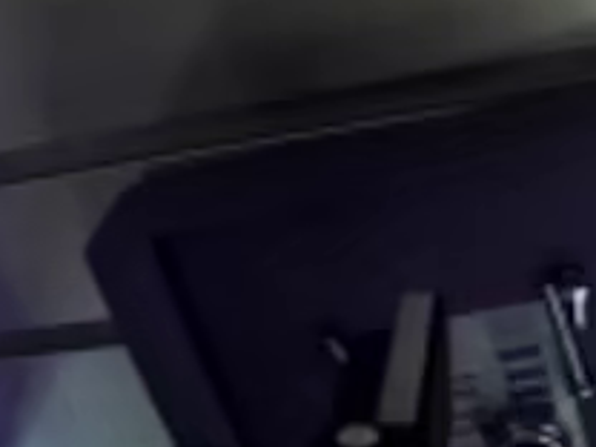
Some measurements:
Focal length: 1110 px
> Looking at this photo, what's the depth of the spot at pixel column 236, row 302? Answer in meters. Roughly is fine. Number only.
0.27
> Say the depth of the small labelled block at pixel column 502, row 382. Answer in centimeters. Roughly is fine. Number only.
26
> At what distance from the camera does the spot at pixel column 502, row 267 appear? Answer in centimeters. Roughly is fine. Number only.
25
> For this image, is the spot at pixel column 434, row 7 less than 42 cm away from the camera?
yes
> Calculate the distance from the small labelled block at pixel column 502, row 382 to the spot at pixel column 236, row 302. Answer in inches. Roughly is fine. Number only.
3
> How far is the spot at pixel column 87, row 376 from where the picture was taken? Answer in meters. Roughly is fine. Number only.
0.30
